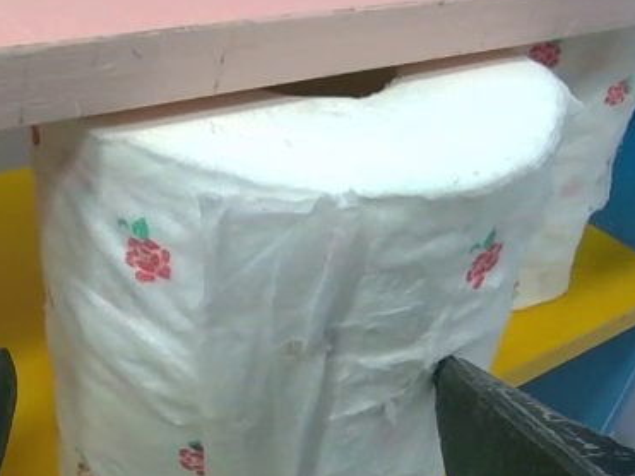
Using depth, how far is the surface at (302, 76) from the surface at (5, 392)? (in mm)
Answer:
About 83 millimeters apart.
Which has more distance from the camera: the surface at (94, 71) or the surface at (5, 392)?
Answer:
My answer is the surface at (5, 392).
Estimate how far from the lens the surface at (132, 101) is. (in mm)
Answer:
Close to 113 millimeters.
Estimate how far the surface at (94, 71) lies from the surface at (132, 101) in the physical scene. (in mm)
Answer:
It comes to 8 millimeters.
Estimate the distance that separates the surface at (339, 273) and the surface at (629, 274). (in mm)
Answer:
It's about 244 millimeters.
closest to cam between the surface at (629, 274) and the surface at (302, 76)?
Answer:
Should be the surface at (302, 76).
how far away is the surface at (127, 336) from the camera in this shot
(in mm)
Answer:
Its depth is about 125 millimeters.
